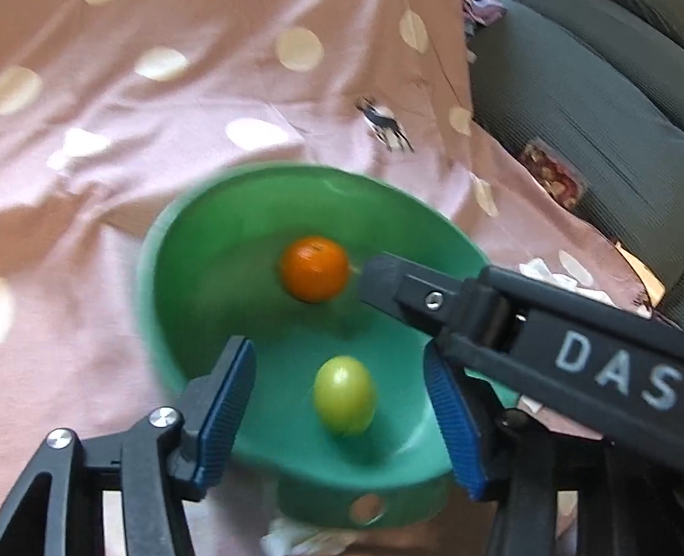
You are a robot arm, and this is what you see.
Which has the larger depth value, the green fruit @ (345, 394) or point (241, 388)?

The green fruit @ (345, 394).

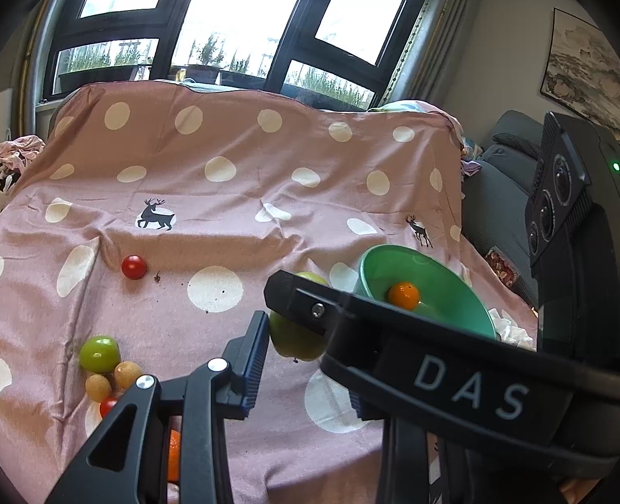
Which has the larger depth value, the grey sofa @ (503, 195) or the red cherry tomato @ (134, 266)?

The grey sofa.

